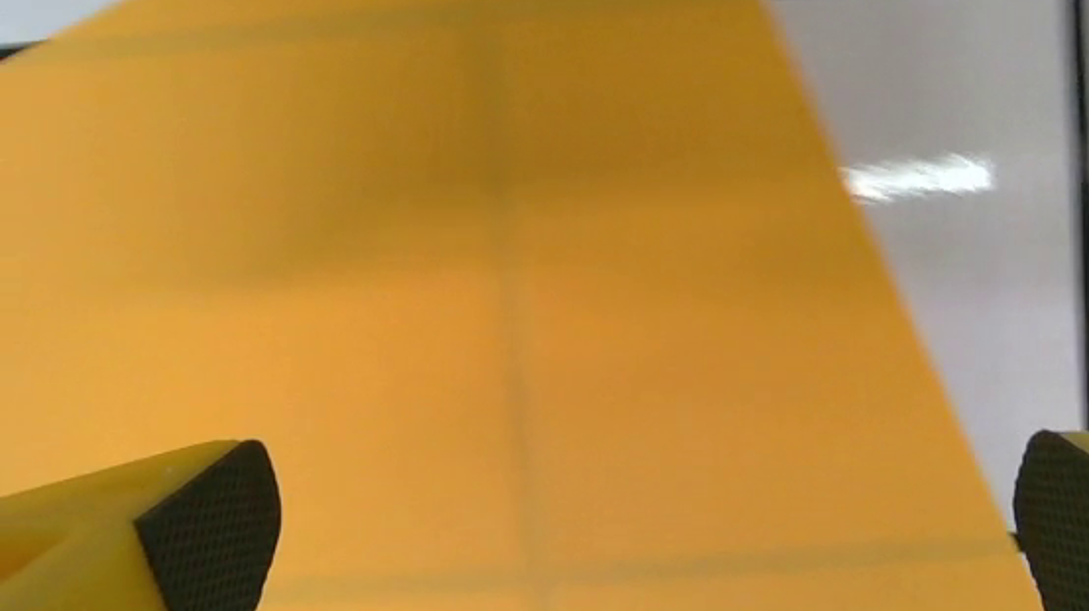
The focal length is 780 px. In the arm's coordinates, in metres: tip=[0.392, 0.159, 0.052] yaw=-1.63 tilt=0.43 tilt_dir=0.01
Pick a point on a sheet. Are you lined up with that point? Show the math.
Sheet: at (494, 299)
Spot straight below the gripper: (651, 379)
Offset right in the picture: about -0.027 m
Offset up in the picture: about 0.015 m
Picture right, in the arm's axes = (cos(yaw), sin(yaw)) = (cos(-1.63), sin(-1.63)) = (-0.059, -0.998)
Picture up, in the arm's axes = (-sin(yaw), cos(yaw)) = (0.998, -0.059)
Move = offset right * picture right + offset up * picture up = -0.027 * (-0.059, -0.998) + 0.015 * (0.998, -0.059) = (0.017, 0.026) m
Goal = tip + move = (0.392, 0.159) + (0.017, 0.026) = (0.409, 0.185) m
Length of the move = sqrt(0.017^2 + 0.026^2) = 0.031 m
Lined up (within 0.02 m)? 0.031 >= 0.02, so no
